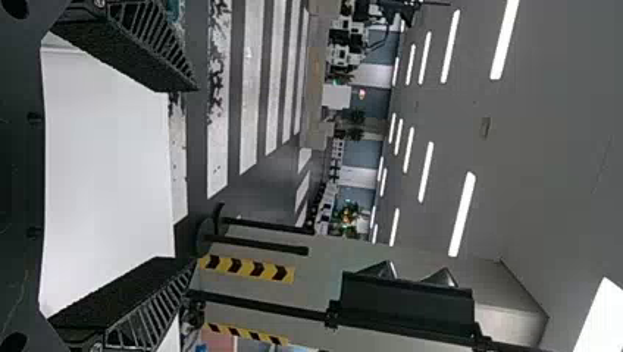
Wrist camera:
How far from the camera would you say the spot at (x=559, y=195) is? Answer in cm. Approx. 236.0 centimeters
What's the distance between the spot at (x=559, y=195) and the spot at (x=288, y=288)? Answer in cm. Approx. 219.5 centimeters
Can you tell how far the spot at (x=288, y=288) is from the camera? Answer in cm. Approx. 261.2 centimeters
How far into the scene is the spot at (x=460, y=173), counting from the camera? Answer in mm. Approx. 4482 millimeters
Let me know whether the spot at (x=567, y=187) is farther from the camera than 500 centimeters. No
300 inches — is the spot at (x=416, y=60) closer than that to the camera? No
